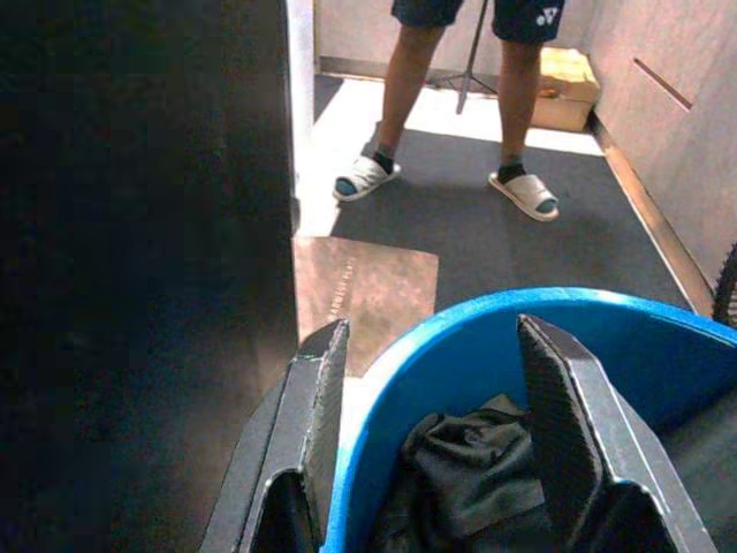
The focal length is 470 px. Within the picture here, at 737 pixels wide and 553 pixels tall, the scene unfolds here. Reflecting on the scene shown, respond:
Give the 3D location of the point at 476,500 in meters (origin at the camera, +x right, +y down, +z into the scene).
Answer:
(0.055, 0.119, 0.251)

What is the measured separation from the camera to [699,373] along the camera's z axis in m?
0.296

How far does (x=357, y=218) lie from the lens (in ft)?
4.053

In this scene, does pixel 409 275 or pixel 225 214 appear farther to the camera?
pixel 409 275

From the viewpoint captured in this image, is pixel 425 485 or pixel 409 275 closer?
pixel 425 485

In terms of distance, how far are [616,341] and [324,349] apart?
10.95 inches

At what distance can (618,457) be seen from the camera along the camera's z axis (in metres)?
0.068

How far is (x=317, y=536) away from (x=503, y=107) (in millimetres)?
1375

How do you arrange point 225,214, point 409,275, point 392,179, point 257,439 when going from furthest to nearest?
point 392,179
point 409,275
point 225,214
point 257,439

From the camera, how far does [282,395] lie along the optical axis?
0.081 metres

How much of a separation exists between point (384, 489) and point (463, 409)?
3.08 inches

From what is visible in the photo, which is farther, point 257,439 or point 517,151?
point 517,151

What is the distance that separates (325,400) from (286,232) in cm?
25.3

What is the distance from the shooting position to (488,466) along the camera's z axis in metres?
0.260

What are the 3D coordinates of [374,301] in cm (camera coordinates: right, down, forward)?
(0.4, 5.0, 100.1)

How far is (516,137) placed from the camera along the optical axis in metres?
1.329

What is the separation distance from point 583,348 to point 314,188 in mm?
1278

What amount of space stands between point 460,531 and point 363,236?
0.965 metres

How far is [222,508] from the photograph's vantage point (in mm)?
65

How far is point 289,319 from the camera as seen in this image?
373 millimetres

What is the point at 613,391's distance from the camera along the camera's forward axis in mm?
79

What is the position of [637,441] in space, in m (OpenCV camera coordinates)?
(0.040, 0.025, 0.071)

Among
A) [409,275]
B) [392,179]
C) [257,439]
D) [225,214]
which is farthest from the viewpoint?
[392,179]
